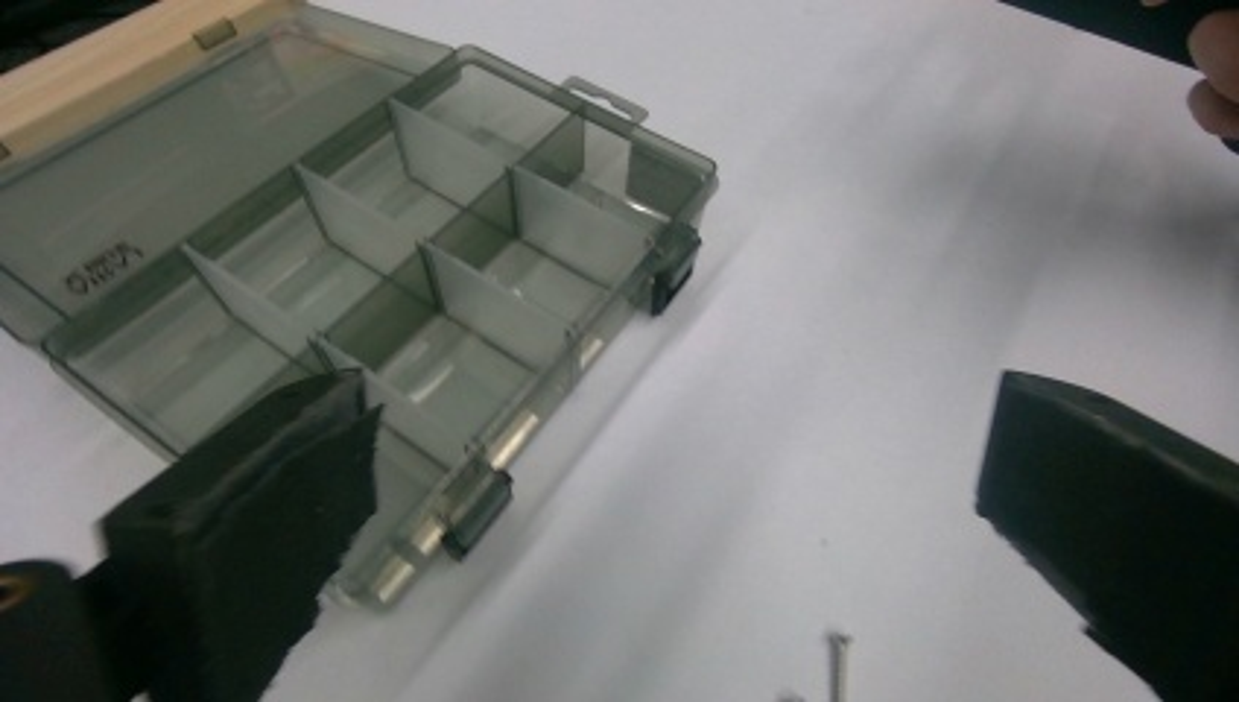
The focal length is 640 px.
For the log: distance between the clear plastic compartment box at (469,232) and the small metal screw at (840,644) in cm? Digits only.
18.9
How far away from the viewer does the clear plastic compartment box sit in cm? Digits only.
23.7
